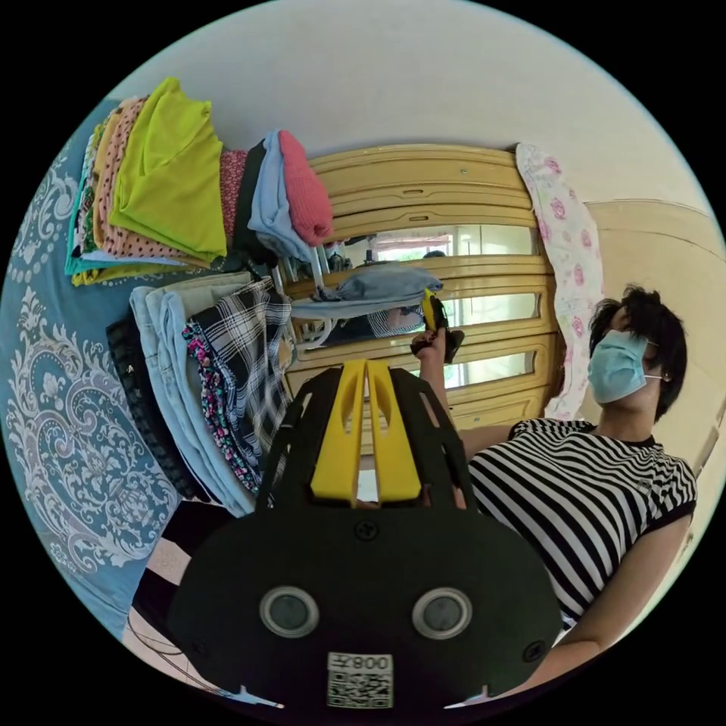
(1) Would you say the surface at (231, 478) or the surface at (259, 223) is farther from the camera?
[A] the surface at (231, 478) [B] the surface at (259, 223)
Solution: B
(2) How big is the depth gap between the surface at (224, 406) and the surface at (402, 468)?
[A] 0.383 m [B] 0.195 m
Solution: B
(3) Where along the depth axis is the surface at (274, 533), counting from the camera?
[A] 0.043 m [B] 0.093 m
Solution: A
